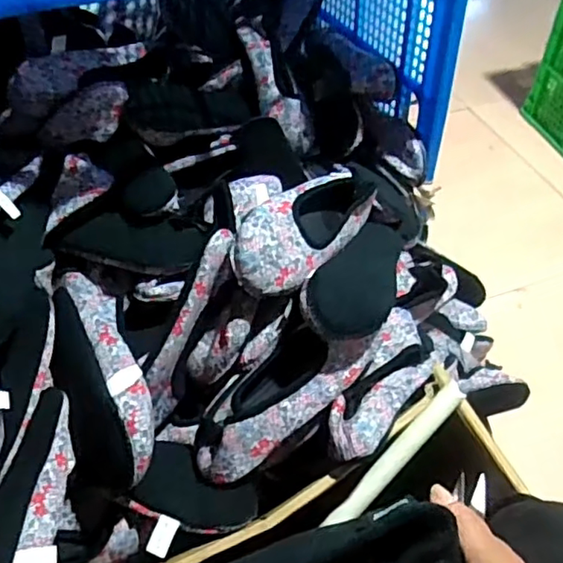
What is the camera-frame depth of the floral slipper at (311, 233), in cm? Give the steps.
Edges: (238, 281), (353, 177)
Real size parallel to the image plane ≈ 18.2 cm
Size in pixels = √((353 - 238)² + (281 - 177)²) = 155 px
Focal length ≈ 590 px
Depth = focal length · real size / size in pixels = 590 · 18.2 / 155 = 69.3 cm
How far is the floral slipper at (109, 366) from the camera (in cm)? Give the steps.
Edges: (69, 271), (131, 485)
Real size parallel to the image plane ≈ 24.6 cm
Size in pixels = √((131 - 69)² + (485 - 271)²) = 223 px
Depth = focal length · real size / size in pixels = 590 · 24.6 / 223 = 65.1 cm
